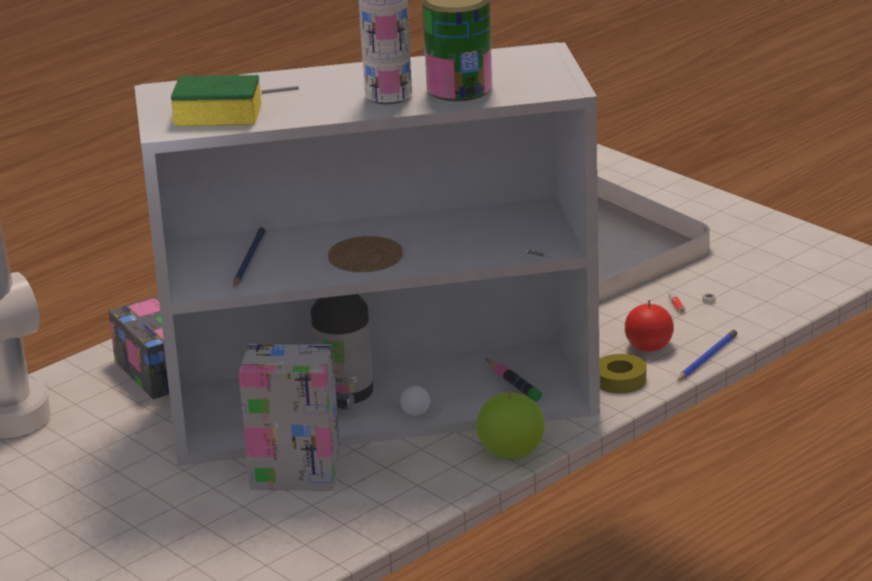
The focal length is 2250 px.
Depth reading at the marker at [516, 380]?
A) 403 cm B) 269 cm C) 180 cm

B) 269 cm

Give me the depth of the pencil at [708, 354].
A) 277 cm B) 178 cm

A) 277 cm

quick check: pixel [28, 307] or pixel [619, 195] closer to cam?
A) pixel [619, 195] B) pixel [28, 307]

B) pixel [28, 307]

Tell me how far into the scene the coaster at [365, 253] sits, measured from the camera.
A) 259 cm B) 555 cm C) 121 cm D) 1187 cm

A) 259 cm

